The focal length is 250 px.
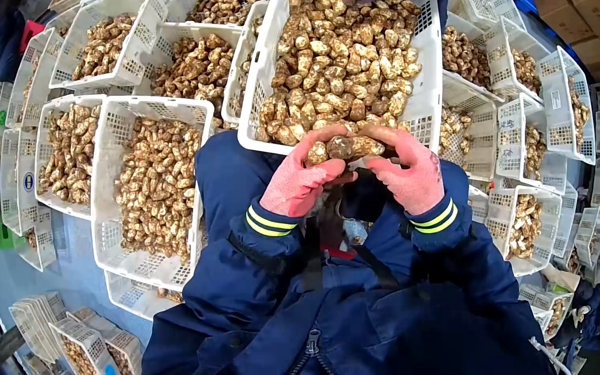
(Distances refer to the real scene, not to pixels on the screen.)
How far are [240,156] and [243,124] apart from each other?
5.7cm

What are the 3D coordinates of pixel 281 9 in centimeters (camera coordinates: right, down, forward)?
(-4.7, -35.5, 39.5)

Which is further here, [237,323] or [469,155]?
[469,155]

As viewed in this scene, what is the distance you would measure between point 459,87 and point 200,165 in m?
0.924

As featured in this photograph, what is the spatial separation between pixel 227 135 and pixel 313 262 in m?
0.261

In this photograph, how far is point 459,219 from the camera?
0.260 meters

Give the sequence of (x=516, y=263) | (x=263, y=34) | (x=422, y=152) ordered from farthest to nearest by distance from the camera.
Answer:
(x=516, y=263) > (x=263, y=34) > (x=422, y=152)

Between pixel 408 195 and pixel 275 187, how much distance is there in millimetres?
161

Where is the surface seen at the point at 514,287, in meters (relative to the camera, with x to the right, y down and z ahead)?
(0.344, 0.168, 0.258)

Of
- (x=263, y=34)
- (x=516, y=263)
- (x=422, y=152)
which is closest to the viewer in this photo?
(x=422, y=152)

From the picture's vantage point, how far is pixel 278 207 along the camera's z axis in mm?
299

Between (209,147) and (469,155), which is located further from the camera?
(469,155)

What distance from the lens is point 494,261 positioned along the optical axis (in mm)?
253

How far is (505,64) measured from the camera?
0.604 meters

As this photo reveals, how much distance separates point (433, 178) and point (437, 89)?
254 millimetres

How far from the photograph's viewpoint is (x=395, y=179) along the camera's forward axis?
0.896 feet

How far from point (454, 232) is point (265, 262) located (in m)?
0.242

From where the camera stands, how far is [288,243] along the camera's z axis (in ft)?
1.026

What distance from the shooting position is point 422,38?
433mm

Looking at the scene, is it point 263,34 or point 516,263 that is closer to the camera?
point 263,34

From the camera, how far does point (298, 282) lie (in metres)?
0.367

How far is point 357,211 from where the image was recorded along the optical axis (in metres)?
0.707

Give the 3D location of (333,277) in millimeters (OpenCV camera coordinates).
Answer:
(51, 143, 368)
